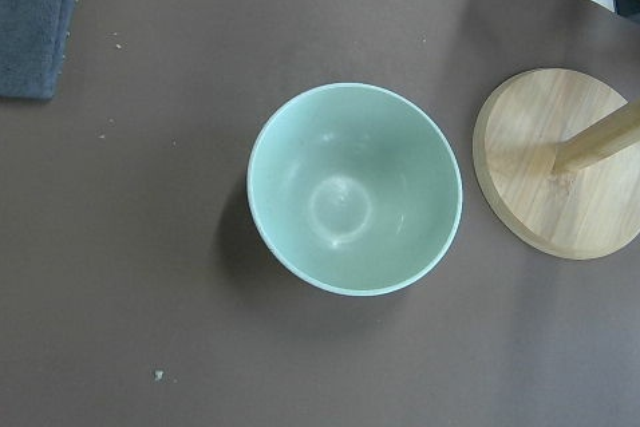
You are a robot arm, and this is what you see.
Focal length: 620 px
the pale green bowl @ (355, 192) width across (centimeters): 13
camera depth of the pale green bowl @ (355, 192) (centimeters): 42
